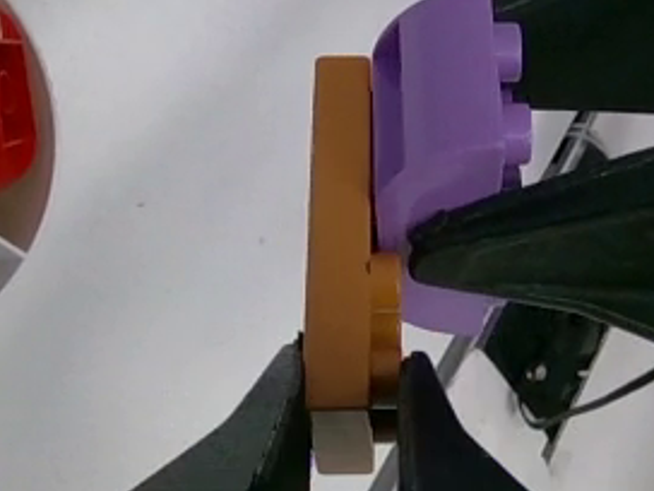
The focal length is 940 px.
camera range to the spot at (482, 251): 142mm.
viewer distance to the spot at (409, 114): 141mm.
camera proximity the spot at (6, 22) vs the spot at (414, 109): The spot at (414, 109).
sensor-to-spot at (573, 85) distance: 171mm.
